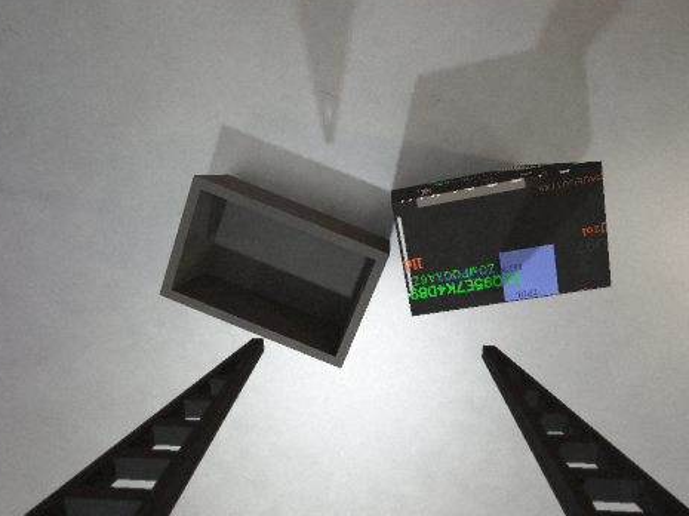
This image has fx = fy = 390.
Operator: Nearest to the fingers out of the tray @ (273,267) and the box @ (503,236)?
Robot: The box
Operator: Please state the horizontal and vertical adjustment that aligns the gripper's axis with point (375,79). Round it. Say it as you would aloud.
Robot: Right zero centimetres, up eleven centimetres
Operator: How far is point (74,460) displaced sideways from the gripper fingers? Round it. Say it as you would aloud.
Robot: Left twenty-two centimetres
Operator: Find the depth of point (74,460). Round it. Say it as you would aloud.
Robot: Twenty-nine centimetres
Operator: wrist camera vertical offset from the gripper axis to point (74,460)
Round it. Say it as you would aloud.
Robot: Down sixteen centimetres
